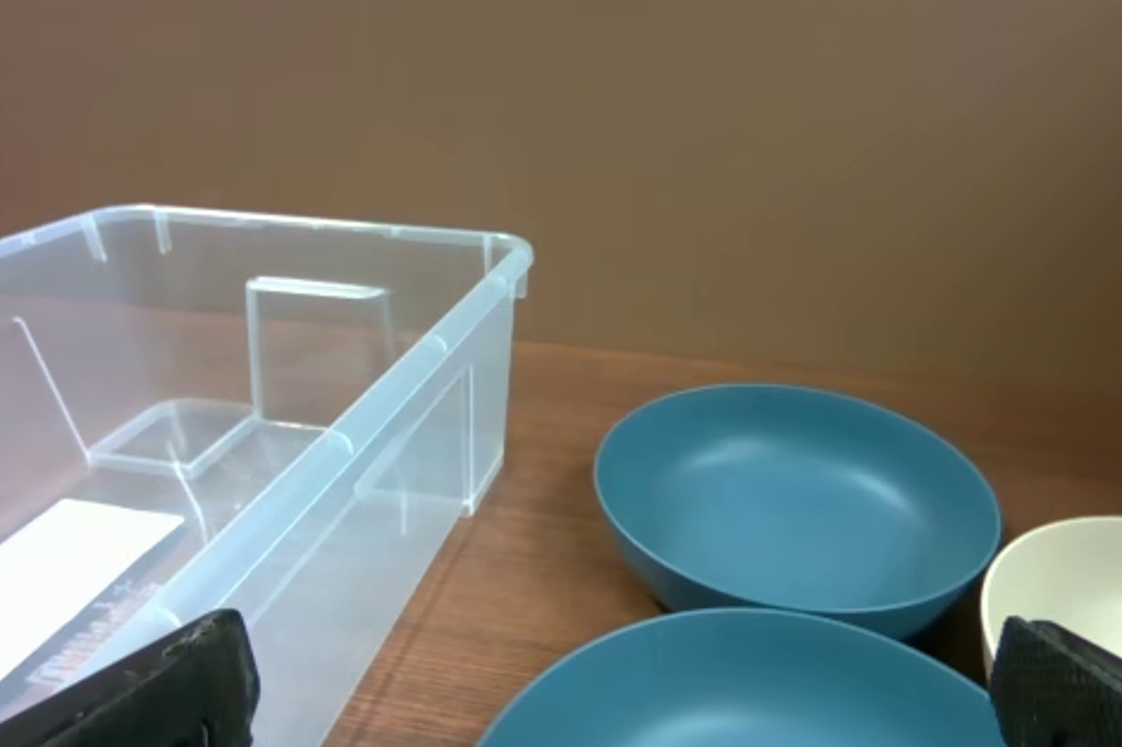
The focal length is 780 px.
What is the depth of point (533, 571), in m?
0.383
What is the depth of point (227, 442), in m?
0.471
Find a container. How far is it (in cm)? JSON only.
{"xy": [225, 368], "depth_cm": 49.9}
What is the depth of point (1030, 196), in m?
0.546
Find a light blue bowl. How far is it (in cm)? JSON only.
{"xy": [791, 502], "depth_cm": 44.6}
